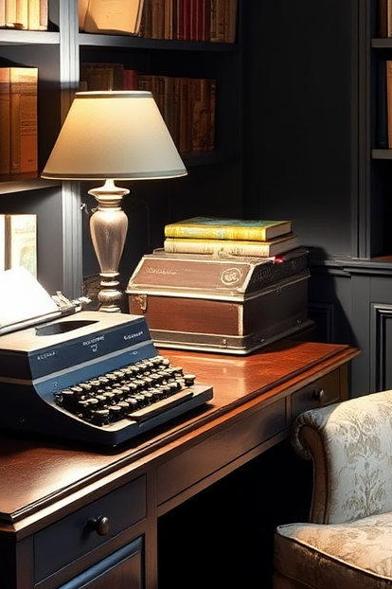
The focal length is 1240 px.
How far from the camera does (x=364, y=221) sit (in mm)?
3603

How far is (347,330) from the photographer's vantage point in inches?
144

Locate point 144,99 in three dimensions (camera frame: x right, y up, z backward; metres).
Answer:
(-0.12, 0.45, -2.84)

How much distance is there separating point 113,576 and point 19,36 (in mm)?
1227

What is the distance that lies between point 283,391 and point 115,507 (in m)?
0.69

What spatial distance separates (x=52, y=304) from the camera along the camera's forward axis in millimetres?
2533

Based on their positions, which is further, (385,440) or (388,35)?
(388,35)

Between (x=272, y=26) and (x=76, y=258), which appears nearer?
(x=76, y=258)

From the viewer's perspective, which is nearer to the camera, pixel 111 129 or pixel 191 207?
pixel 111 129

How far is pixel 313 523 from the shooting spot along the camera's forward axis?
2.73 m

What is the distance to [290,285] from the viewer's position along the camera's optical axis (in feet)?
10.6

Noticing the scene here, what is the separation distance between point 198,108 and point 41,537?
1942 mm

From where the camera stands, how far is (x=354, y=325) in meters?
3.64

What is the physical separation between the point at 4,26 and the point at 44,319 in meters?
0.72

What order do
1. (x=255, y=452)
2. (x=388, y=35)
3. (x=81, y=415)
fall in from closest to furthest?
(x=81, y=415)
(x=255, y=452)
(x=388, y=35)

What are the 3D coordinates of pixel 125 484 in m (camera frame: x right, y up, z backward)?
(-0.12, -0.32, -2.17)

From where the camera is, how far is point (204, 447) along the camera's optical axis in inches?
96.8

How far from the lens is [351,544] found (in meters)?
2.56

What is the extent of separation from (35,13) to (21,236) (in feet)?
1.68

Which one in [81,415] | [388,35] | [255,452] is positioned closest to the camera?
[81,415]

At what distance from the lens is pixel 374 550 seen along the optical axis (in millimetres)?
2523

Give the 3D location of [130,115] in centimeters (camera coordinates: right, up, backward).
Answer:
(-15, 40, -278)

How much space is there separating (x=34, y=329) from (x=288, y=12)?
1.65 metres
